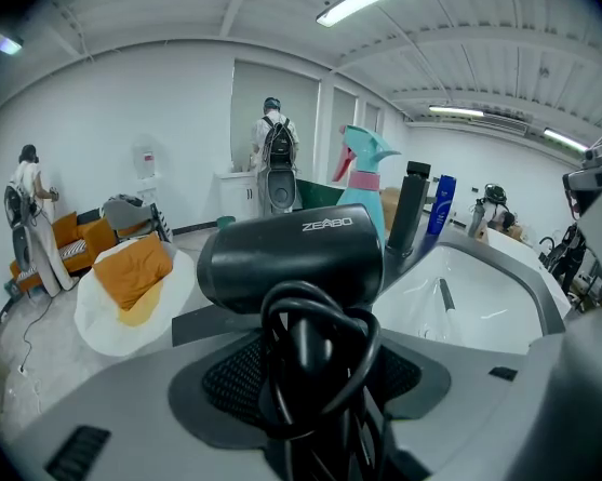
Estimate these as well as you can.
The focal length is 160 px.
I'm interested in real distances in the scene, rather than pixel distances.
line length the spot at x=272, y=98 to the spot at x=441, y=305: 2.331 meters.
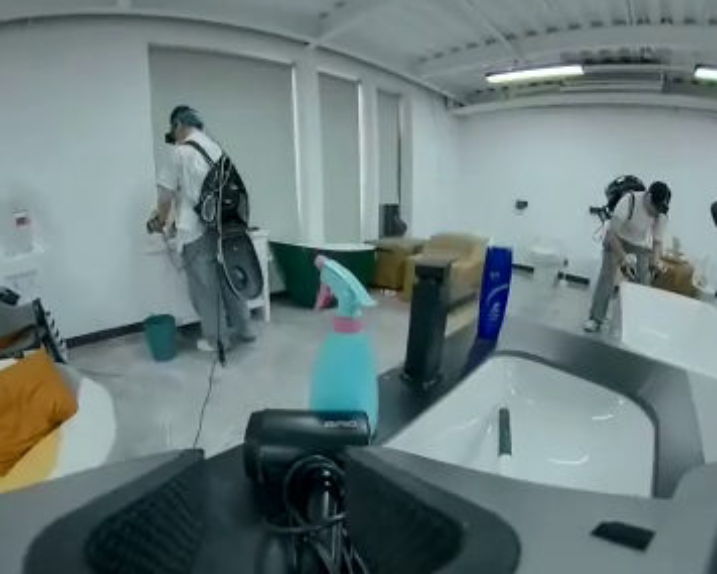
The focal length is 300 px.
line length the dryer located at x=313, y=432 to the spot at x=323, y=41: 3.762 meters.
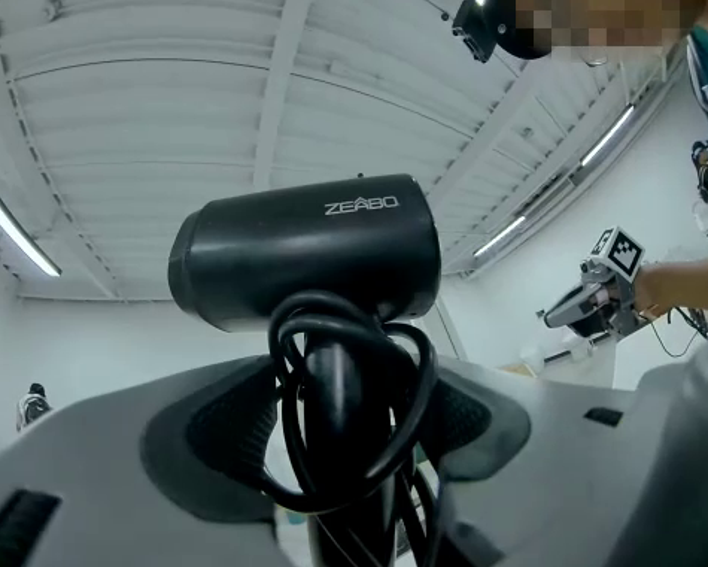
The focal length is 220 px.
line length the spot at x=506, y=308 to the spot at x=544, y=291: 1.000 meters.
